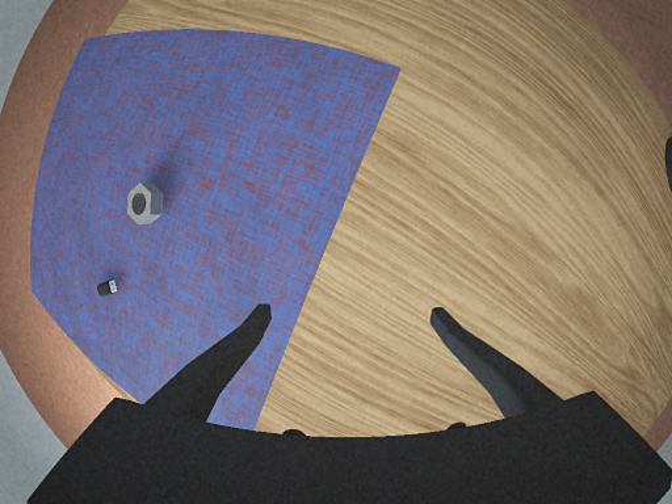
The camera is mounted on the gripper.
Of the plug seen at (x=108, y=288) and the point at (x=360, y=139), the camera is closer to the point at (x=360, y=139).
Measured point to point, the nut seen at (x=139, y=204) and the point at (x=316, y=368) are 9 inches apart.
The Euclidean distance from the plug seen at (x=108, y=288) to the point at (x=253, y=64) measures 10 inches.
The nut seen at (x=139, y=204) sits 8 inches from the camera.
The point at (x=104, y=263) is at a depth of 9 inches.
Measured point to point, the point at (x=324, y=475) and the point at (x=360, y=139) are 8 inches apart.
